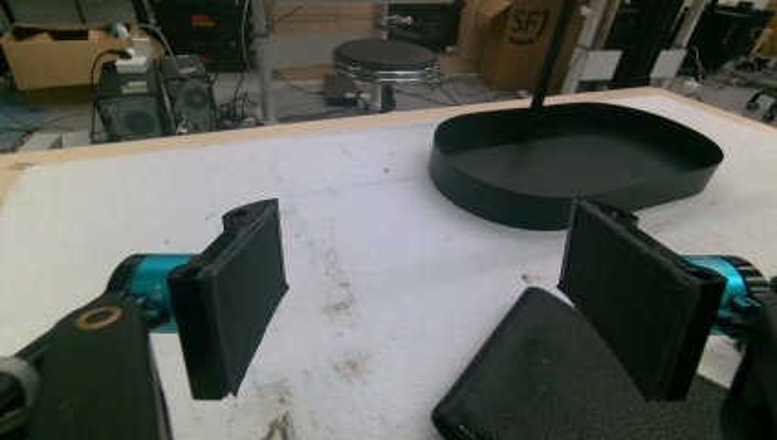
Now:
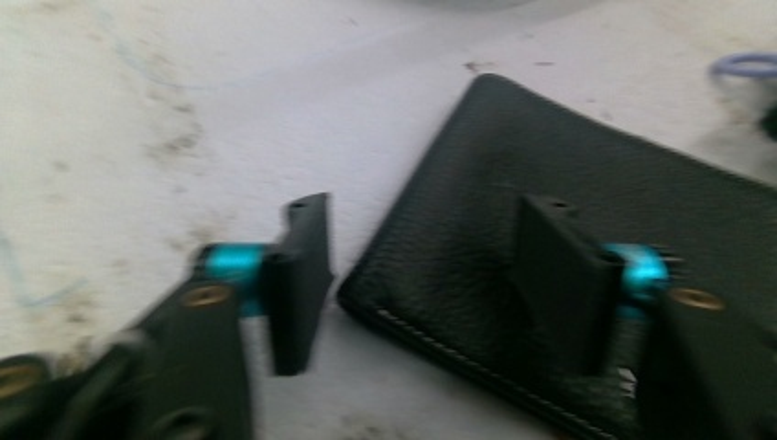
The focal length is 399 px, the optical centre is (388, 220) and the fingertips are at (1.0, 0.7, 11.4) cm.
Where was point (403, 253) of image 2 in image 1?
[476, 393]
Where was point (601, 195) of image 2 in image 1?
[614, 384]
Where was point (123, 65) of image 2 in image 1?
[312, 253]
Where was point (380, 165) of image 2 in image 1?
[460, 337]
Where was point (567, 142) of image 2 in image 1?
[589, 341]
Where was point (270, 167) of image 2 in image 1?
[393, 328]
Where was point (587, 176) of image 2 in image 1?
[603, 369]
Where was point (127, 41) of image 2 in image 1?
[314, 238]
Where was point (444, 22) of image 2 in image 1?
[508, 245]
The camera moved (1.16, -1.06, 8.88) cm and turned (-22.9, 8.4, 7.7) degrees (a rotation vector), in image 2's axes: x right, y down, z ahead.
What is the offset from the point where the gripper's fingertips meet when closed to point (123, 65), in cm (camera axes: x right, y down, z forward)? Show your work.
Same point in image 1: (312, 253)
Lens distortion: small
Corrected for the turn = (312, 253) rotated by (22.9, -8.4, -7.7) degrees = (238, 103)
Disparity in x = 238 - 123 = 115 px
Pixels from centre = 238 - 388 = -150 px
Depth = (focal length · move right - pixels from centre · move ahead) / disparity = (399 · 1.16 - (-150) · 8.88) / 115 = (462.84 - (-1332)) / 115 = 1794.84 / 115 = 15.6 cm
Right of the camera = (x - centre x) · depth / focal length = (123 - 388) · 15.6 / 399 = -10.4 cm
Down from the camera = (y - centre y) · depth / focal length = (65 - 220) · 15.6 / 399 = -6.1 cm
Offset = (right, down, depth) - fingertips = (-10.4, -6.1, 15.6) - (1.0, 0.7, 11.4) = (-11.4, -6.8, 4.2) cm
If I closed now, would that point be between the fingertips? no
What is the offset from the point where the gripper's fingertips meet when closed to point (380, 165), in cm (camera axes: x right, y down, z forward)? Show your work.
Same point in image 1: (460, 337)
Lens distortion: small
Corrected for the turn = (460, 337) rotated by (22.9, -8.4, -7.7) degrees = (403, 167)
Disparity in x = 403 - 380 = 23 px
Pixels from centre = 403 - 388 = 15 px
Depth = (focal length · move right - pixels from centre · move ahead) / disparity = (399 · 1.16 - 15 · 8.88) / 23 = (462.84 - 133.2) / 23 = 329.64 / 23 = 14.3 cm
Right of the camera = (x - centre x) · depth / focal length = (380 - 388) · 14.3 / 399 = -0.3 cm
Down from the camera = (y - centre y) · depth / focal length = (165 - 220) · 14.3 / 399 = -2.0 cm
Offset = (right, down, depth) - fingertips = (-0.3, -2.0, 14.3) - (1.0, 0.7, 11.4) = (-1.3, -2.7, 2.9) cm
If I closed now, would that point be between the fingertips? no
